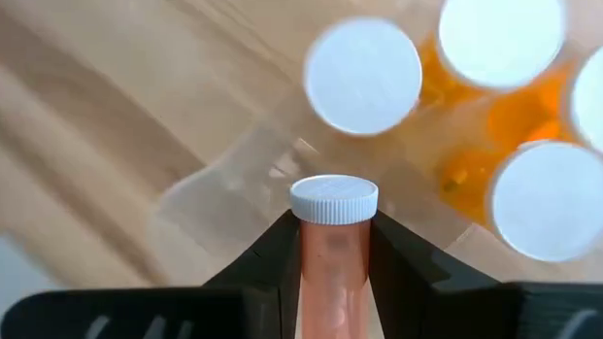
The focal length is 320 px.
The medicine bottle at pixel column 334, row 276 from the cap at pixel column 334, row 199, distance? Reply in plain English. -> The distance from the medicine bottle at pixel column 334, row 276 to the cap at pixel column 334, row 199 is 23 mm.
Is the point at column 402, row 96 more in the foreground than the cap at pixel column 334, row 199? True or false? -> false
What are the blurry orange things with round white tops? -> Medicine bottles
In this picture, how far from the camera is the medicine bottle at pixel column 334, row 276? Reply in plain English. -> Seen from the camera, the medicine bottle at pixel column 334, row 276 lies at a depth of 92 mm.
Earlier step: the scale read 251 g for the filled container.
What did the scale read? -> The scale read 251 g.
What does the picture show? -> A black gripper holds an orange tube with a ridged white cap, above several white-capped orange bottles near a wooden surface.
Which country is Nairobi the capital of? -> Kenya
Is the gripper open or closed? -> Closed on an object
